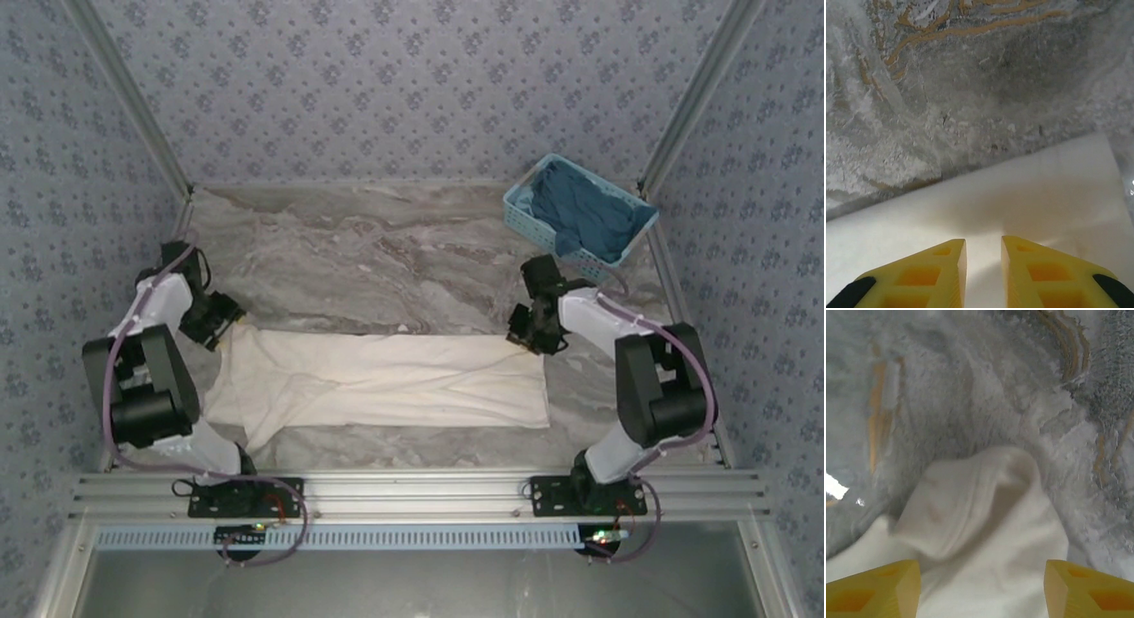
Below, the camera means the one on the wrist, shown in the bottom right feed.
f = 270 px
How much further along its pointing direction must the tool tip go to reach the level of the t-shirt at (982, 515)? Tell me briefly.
Close to 2.6 cm.

